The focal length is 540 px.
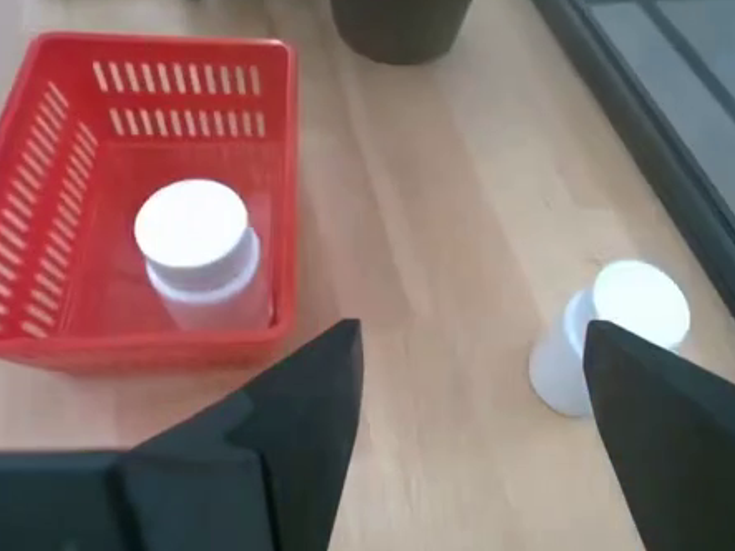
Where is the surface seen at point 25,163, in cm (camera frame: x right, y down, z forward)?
(-13.7, -4.5, 23.0)

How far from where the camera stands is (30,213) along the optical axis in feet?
0.75

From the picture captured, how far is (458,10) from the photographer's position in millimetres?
313

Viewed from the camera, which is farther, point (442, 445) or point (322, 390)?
point (442, 445)

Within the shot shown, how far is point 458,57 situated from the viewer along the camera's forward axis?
346 mm

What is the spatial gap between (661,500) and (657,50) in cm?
200.5

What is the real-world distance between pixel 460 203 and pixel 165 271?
159 millimetres

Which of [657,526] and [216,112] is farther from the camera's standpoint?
[216,112]

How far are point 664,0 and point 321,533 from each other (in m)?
2.32

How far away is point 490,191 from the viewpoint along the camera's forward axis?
290 millimetres

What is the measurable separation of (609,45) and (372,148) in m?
0.17

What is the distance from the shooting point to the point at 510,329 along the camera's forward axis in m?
0.25

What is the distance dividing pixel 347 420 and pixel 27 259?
0.18m

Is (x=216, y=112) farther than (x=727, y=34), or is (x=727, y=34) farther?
(x=727, y=34)

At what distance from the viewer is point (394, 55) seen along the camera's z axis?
1.092 ft

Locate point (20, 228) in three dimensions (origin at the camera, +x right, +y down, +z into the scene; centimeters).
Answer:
(-13.3, -1.8, 22.0)

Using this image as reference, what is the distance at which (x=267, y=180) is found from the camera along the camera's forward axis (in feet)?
0.93

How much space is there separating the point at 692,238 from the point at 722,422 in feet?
0.83

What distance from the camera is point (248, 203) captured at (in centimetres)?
27.6

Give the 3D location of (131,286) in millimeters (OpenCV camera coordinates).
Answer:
(-104, 5, 251)

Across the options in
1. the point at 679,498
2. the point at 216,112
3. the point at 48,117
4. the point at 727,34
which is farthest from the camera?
the point at 727,34

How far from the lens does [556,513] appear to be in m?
0.21

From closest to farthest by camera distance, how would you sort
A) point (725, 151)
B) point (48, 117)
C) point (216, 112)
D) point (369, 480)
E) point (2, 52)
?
1. point (369, 480)
2. point (48, 117)
3. point (216, 112)
4. point (2, 52)
5. point (725, 151)
